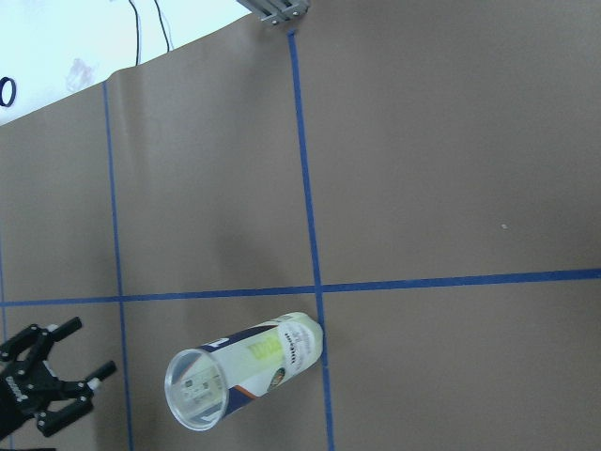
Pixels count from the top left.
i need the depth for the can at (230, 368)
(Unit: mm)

around 413 mm

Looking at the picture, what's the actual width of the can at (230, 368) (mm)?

around 70 mm

